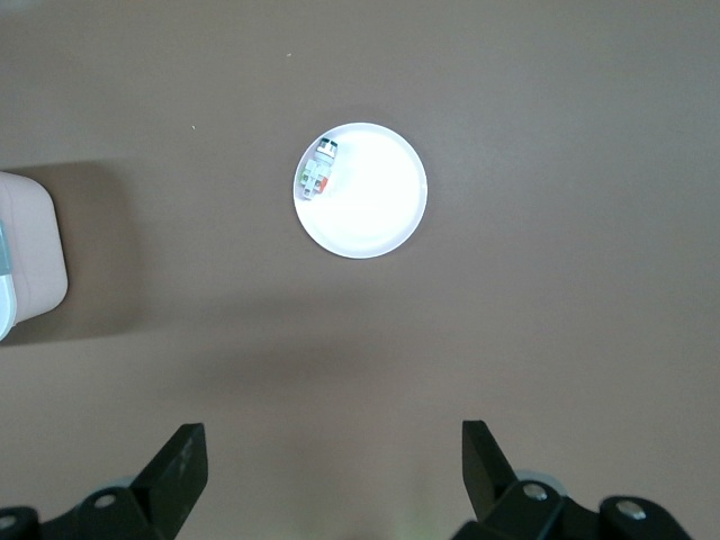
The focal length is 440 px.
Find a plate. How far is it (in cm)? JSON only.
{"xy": [368, 208], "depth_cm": 61.5}
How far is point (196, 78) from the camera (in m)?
0.602
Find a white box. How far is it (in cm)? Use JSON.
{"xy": [34, 286], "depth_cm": 55.6}
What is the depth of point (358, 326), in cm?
63.8
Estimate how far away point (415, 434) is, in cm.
65.5
